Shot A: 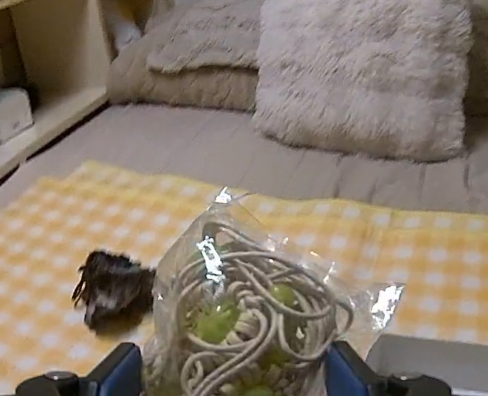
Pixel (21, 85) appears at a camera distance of 1.143 meters.
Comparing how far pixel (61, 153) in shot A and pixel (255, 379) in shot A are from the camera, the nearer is pixel (255, 379) in shot A.
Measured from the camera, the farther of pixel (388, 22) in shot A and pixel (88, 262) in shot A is pixel (388, 22) in shot A.
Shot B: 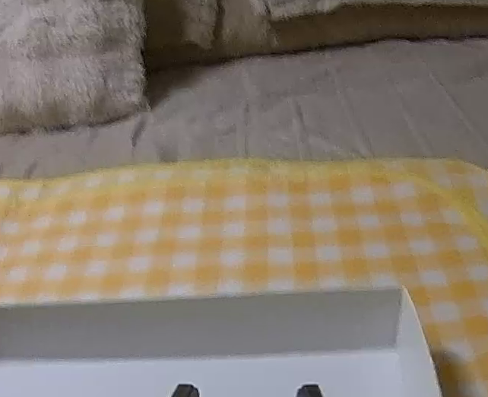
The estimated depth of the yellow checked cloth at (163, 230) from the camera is 0.499 meters.
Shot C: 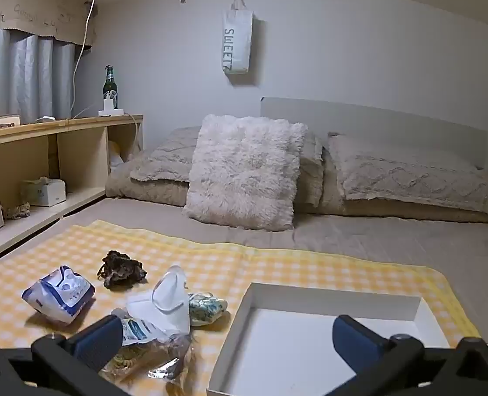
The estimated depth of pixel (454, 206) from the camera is 1.031 meters.
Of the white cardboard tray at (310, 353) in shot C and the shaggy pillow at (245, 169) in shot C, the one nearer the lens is the white cardboard tray.
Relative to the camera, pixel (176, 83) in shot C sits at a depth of 1.427 meters.
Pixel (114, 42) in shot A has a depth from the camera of 1.185 meters.
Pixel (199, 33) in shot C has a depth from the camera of 1.353 meters.
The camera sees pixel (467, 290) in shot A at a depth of 0.492 meters.
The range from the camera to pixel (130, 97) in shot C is 1.464 meters.
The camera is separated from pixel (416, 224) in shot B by 0.466 meters.
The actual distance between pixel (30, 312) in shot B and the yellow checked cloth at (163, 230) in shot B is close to 0.164 meters.
